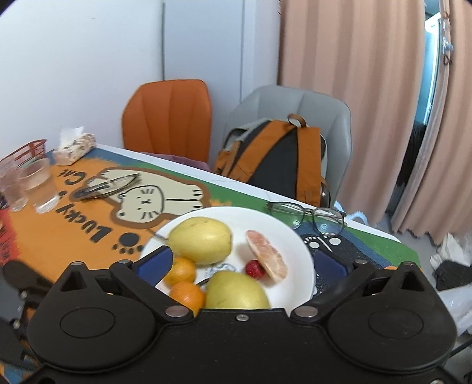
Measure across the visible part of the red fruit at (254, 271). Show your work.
True size ≈ 2.4 cm
Edges: (248, 262), (260, 278)
Size in the image = √((260 - 248)² + (278 - 262)²) = 20 px
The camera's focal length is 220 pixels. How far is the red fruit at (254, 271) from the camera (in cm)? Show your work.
Depth = focal length × true size / size in the image = 220 × 2.4 / 20 = 26.4 cm
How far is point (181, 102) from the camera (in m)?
0.98
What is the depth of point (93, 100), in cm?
76.4
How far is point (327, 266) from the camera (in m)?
0.10
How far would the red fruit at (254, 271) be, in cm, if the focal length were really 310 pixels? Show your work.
Depth = focal length × true size / size in the image = 310 × 2.4 / 20 = 37.2 cm
